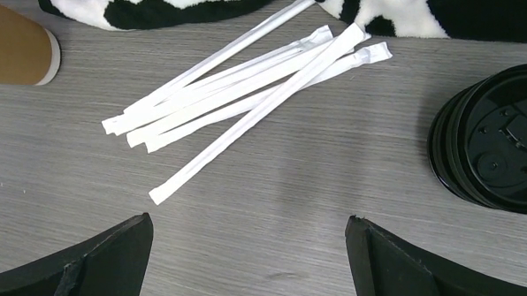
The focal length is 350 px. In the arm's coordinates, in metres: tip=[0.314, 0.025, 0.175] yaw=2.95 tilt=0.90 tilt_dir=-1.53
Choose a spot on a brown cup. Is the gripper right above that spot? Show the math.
Brown cup: pixel (13, 50)
Going straight down, the gripper lands at: (302, 203)
Error right in the image ≈ -0.253 m
Error up in the image ≈ 0.134 m
Image right, in the arm's axes = (cos(yaw), sin(yaw)) = (cos(2.95), sin(2.95)) = (-0.982, 0.190)
Image up, in the arm's axes = (-sin(yaw), cos(yaw)) = (-0.190, -0.982)
Move = error right * image right + error up * image up = -0.253 * (-0.982, 0.190) + 0.134 * (-0.190, -0.982) = (0.223, -0.180) m
Goal = tip + move = (0.314, 0.025) + (0.223, -0.180) = (0.537, -0.155) m
Distance to move = sqrt(0.223^2 + (-0.180)^2) = 0.287 m
Lined up (within 0.02 m)? 0.287 >= 0.02, so no
